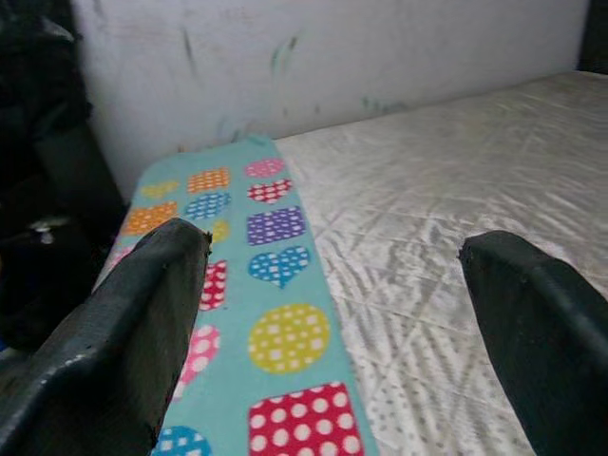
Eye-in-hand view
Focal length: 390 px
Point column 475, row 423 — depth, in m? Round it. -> 0.44 m
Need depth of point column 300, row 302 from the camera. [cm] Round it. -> 66 cm
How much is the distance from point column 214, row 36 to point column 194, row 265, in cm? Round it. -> 133 cm
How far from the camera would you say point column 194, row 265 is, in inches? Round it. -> 4 in
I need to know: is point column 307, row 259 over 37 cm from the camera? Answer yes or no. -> yes
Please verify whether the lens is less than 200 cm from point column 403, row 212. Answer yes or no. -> yes
